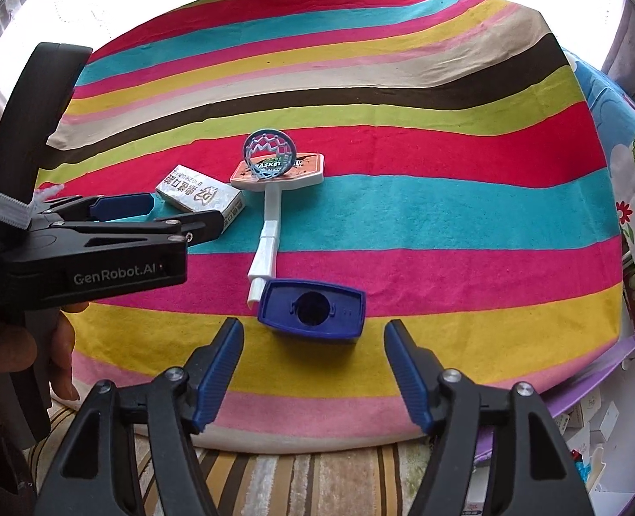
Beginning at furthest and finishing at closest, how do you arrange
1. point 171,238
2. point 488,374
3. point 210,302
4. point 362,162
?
point 362,162
point 210,302
point 488,374
point 171,238

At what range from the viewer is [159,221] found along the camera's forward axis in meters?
0.112

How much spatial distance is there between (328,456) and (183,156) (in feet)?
0.898

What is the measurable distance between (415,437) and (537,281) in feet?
0.438

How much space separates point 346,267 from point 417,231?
55 millimetres

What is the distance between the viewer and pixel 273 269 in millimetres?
147

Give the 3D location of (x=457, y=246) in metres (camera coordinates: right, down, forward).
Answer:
(0.093, -0.007, 0.160)

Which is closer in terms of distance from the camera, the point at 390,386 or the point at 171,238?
the point at 171,238

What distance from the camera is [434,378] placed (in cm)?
7.7

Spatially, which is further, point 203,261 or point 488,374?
point 203,261

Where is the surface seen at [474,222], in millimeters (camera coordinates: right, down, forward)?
(113, -25, 167)

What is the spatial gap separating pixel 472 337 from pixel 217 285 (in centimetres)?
16.0

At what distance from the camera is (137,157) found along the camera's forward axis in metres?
0.244

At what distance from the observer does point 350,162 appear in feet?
0.658

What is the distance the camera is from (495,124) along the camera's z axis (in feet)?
0.675

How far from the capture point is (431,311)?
14.2cm

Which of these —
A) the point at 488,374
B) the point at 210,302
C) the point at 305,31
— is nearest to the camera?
the point at 488,374

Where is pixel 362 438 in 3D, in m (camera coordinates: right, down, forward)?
(0.023, 0.091, 0.111)

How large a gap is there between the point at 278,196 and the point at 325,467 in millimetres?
162

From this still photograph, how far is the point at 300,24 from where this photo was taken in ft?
1.039

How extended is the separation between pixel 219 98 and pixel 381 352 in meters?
0.336

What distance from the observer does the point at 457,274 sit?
0.495ft
